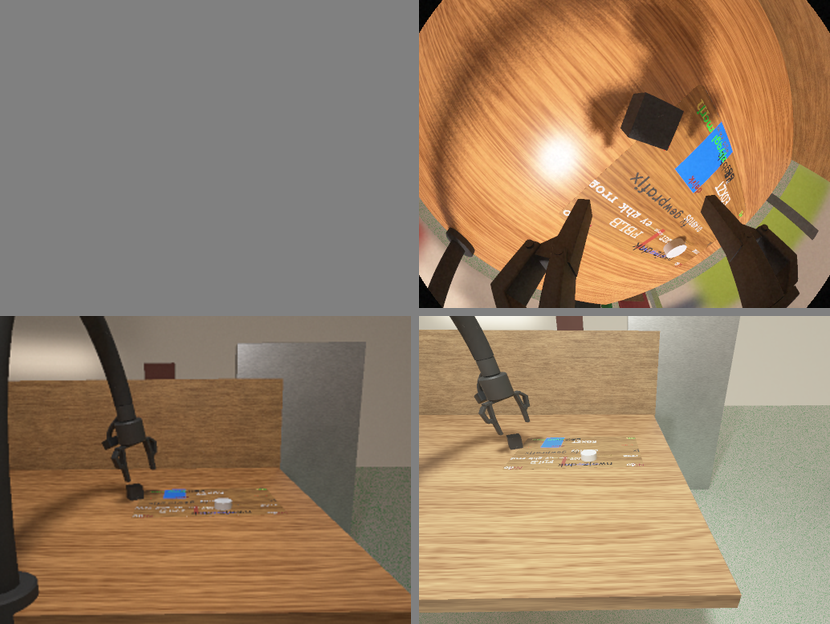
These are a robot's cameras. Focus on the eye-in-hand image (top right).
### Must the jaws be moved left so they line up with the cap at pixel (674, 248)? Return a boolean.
False

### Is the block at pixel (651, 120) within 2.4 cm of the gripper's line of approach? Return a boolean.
False

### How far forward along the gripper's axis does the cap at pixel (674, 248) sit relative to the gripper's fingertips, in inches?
3.1 in

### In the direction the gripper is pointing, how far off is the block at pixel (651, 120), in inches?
1.5 in

